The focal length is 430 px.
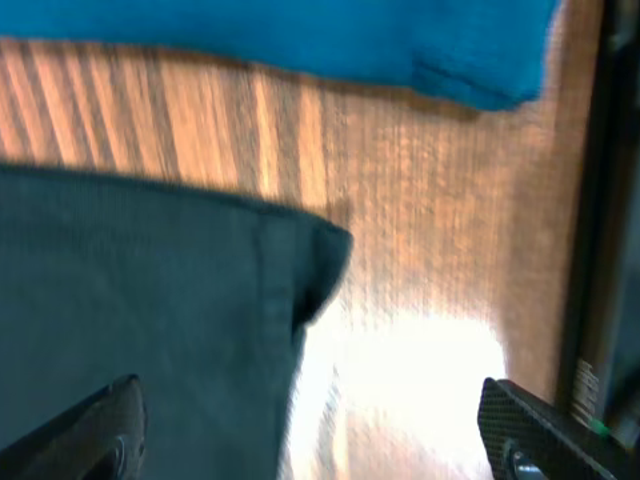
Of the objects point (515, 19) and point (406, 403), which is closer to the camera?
point (515, 19)

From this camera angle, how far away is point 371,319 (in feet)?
0.488

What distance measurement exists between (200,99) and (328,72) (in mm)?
36

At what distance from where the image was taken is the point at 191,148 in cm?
12.4

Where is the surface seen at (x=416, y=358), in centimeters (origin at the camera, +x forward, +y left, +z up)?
(15.6, -3.5, -4.3)

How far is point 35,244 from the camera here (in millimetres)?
130

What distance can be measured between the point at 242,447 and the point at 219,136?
0.116m

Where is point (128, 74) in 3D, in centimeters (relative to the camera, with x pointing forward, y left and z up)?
(11.6, 5.1, 4.5)

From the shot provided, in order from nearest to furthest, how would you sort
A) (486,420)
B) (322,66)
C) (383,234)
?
1. (486,420)
2. (322,66)
3. (383,234)

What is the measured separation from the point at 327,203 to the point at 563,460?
8.8cm

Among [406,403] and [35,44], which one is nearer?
[35,44]

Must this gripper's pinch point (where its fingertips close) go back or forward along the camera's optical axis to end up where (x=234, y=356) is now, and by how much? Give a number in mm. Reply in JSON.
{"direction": "forward", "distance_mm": 56}

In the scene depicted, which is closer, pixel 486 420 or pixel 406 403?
pixel 486 420

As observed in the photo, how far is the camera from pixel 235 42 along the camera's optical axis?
111mm

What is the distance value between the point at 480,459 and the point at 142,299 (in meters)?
0.147

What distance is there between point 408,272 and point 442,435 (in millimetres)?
74

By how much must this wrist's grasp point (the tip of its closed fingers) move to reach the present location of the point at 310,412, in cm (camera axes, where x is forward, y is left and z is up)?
(6.6, 0.4, -3.0)

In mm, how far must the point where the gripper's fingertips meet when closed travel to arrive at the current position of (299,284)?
51

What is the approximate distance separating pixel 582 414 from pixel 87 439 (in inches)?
5.72

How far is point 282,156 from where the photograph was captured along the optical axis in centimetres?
12.6

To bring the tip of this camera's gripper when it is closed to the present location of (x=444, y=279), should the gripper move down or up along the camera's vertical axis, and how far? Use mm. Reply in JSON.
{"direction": "up", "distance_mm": 21}

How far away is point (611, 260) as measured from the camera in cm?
12.0

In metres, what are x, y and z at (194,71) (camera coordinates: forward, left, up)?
(0.117, 0.034, 0.046)

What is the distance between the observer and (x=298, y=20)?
110 mm

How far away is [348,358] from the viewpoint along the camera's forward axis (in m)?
0.153

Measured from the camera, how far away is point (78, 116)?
11.8cm

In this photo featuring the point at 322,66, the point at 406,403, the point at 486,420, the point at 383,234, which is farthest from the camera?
the point at 406,403
